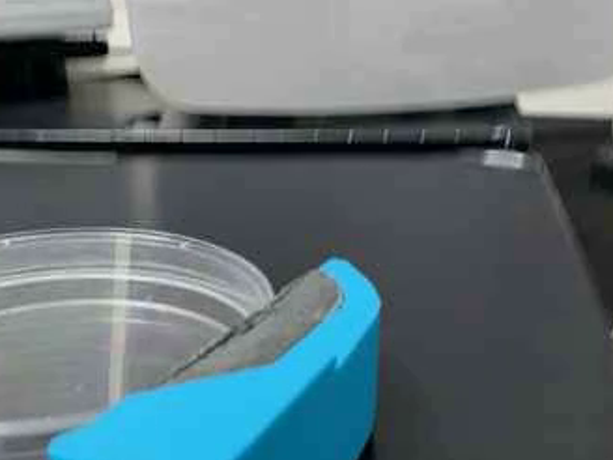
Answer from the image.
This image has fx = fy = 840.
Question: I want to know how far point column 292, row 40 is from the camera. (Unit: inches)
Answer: It's roughly 16.4 in from the lens.

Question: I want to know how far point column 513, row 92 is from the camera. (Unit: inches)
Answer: It's roughly 16.7 in from the lens.

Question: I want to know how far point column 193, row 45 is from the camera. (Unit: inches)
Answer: It's roughly 16.6 in from the lens.

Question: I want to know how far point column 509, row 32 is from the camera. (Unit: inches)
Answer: It's roughly 16.2 in from the lens.

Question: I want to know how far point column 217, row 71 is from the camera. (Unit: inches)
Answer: It's roughly 16.8 in from the lens.

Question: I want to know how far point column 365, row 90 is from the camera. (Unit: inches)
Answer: It's roughly 16.7 in from the lens.

